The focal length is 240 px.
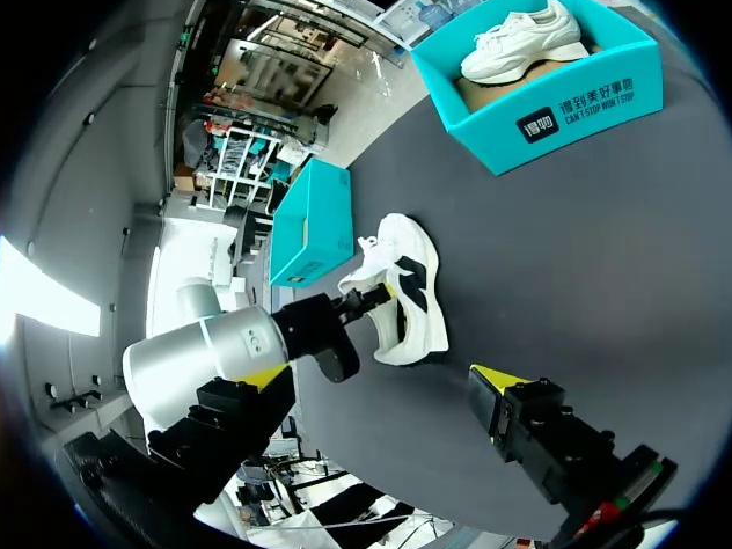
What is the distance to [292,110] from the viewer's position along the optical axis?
2940mm

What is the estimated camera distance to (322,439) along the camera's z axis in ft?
2.391

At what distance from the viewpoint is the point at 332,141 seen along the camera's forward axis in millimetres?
2882

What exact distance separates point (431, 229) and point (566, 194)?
0.259 meters

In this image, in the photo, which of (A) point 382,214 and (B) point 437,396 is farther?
(A) point 382,214

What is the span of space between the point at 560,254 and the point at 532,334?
11.7 cm

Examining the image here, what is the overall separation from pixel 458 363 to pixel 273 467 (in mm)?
2415

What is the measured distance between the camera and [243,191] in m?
4.100

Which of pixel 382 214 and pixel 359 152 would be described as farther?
pixel 359 152

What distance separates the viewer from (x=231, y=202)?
4112 millimetres

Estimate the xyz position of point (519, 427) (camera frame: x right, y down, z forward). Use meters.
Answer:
(0.047, 0.048, 0.054)

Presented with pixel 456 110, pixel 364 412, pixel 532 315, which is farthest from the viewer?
pixel 364 412

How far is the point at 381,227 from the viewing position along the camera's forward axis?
489mm

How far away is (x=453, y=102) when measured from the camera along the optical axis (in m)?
0.316

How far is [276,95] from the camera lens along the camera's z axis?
3584 millimetres

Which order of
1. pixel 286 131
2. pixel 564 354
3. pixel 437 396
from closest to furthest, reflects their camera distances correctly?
pixel 564 354 → pixel 437 396 → pixel 286 131

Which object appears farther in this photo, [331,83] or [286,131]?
[331,83]

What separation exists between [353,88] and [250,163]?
6.430 ft

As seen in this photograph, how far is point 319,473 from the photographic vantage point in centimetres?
162.8

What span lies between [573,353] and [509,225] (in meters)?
0.211

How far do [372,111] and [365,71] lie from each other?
1.123 m

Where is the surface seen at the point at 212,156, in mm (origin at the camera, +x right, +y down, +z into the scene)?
(-2377, -1800, 2872)

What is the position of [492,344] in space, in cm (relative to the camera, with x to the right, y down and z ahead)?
(18.9, 10.5, 31.9)
